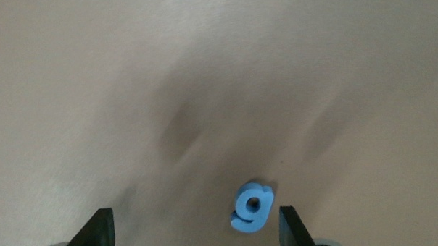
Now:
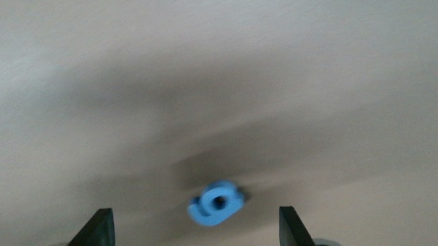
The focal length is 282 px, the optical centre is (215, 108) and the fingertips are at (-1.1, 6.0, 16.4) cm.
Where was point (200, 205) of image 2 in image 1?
[237, 210]
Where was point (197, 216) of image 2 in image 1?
[237, 222]
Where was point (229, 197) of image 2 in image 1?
[260, 196]
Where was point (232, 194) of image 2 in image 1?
[262, 194]
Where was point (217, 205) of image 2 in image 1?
[252, 208]
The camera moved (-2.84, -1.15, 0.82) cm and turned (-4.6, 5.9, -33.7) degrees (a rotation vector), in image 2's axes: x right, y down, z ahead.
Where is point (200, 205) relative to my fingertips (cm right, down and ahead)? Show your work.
Same point in image 1: (237, 210)
Lens distortion: small
Without the rotation = (237, 210) rotated by (4.6, -5.9, 33.7) degrees = (157, 174)
Shift in x = 157 - 200 = -43 px
Pixels from centre = 157 - 215 = -58 px
Depth = (focal length * move right - pixels from centre * move ahead) / shift = (282 * (-2.84) - (-58) * 0.82) / (-43) = (-800.88 - (-47.56)) / (-43) = -753.32 / (-43) = 17.5 cm
Right of the camera = (x - centre x) * depth / focal length = (200 - 215) * 17.5 / 282 = -0.9 cm
Down from the camera = (y - centre y) * depth / focal length = (205 - 108) * 17.5 / 282 = 6.0 cm
From the fingertips = (right, down, depth) - fingertips = (-0.9, 6.0, 17.5) - (-1.1, 6.0, 16.4) = (0.2, 0.0, 1.1) cm
Would the fingertips close on that exact spot? maybe
